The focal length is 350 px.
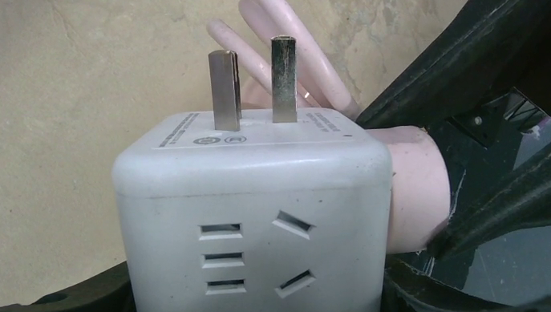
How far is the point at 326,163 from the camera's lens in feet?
0.213

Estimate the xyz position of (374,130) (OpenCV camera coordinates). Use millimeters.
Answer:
(27, -7, 94)

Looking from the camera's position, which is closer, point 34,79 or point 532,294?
point 34,79

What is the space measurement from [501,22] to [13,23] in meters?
0.301

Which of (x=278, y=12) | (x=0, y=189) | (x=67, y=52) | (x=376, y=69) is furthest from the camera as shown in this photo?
(x=376, y=69)

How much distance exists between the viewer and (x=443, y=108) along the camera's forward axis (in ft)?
0.374

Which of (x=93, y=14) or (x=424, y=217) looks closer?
(x=424, y=217)

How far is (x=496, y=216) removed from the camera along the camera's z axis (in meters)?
0.076

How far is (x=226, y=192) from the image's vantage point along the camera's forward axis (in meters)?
0.064

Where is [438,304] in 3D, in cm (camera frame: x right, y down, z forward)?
(3.4, 3.1, 6.9)

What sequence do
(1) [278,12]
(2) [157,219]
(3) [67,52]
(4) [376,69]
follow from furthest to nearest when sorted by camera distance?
1. (4) [376,69]
2. (3) [67,52]
3. (1) [278,12]
4. (2) [157,219]

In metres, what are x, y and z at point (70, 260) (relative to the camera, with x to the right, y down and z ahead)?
(-0.142, 0.072, 0.239)

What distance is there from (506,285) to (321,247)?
39.9 cm

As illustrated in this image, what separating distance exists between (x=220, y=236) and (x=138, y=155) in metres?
0.022

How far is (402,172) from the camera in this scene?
80mm

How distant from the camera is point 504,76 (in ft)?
0.397

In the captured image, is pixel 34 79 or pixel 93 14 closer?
pixel 34 79

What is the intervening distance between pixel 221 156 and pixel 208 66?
0.812ft

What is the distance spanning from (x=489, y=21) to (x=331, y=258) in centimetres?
7.6

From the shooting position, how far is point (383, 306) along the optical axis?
8.5 centimetres

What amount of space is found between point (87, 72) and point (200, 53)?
8.7cm

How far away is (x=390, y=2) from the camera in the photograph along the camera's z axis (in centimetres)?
37.9

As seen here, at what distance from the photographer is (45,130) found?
0.248 m
